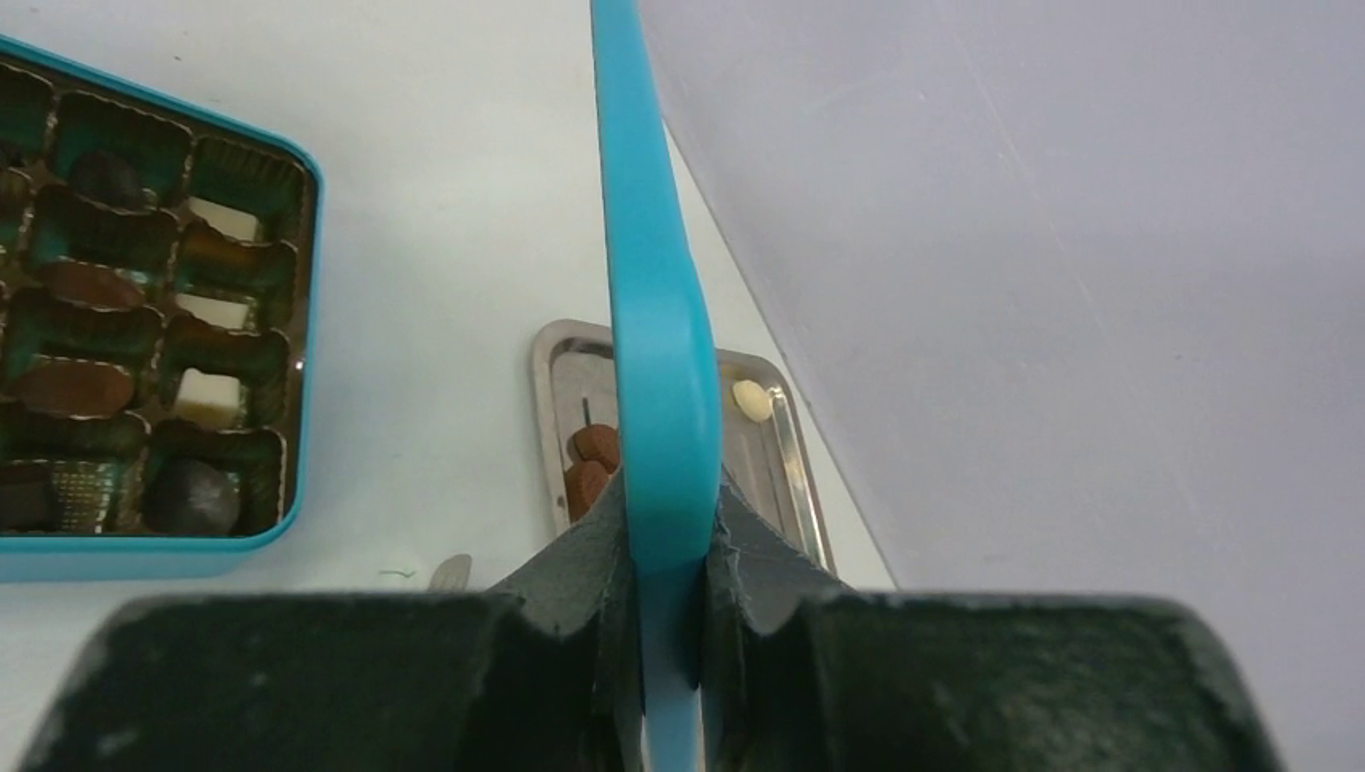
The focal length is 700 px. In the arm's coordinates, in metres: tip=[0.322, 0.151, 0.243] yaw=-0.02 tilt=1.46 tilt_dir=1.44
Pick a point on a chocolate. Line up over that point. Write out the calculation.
Chocolate: at (68, 386)
Spot straight below the gripper: (303, 625)
Error right in the picture: about -0.106 m
Error up in the picture: about 0.065 m
Picture right, in the arm's axes = (cos(yaw), sin(yaw)) = (cos(-0.02), sin(-0.02)) = (1.000, -0.020)
Picture up, in the arm's axes = (-sin(yaw), cos(yaw)) = (0.020, 1.000)
Move = error right * picture right + error up * picture up = -0.106 * (1.000, -0.020) + 0.065 * (0.020, 1.000) = (-0.105, 0.067) m
Target = tip + move = (0.322, 0.151) + (-0.105, 0.067) = (0.217, 0.218) m
Distance to move = sqrt((-0.105)^2 + 0.067^2) = 0.125 m
Lined up to begin with (within 0.02 m)? 0.125 >= 0.02, so no
